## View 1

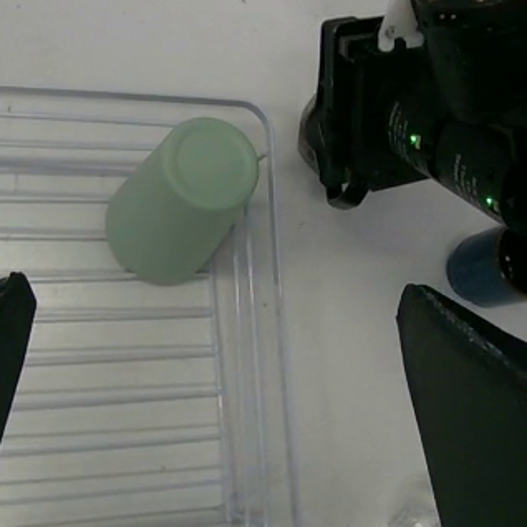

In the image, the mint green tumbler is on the left.
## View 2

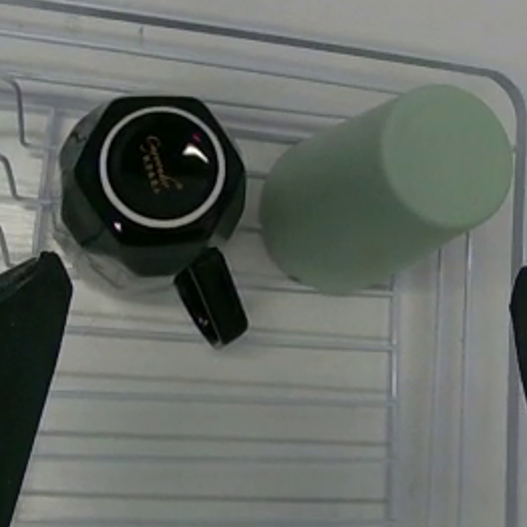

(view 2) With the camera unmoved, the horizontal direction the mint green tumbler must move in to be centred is left.
